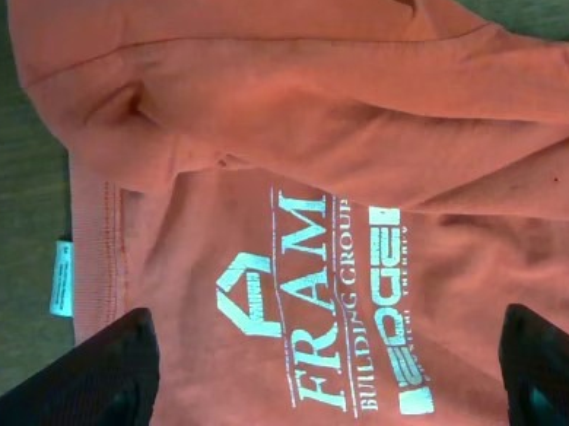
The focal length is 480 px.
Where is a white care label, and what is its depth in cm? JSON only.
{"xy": [63, 273], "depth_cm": 21.7}
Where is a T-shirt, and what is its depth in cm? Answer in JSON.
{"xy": [371, 168], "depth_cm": 21.2}
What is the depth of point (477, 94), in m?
0.214
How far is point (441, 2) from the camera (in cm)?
21.8
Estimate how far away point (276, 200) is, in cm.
21.8
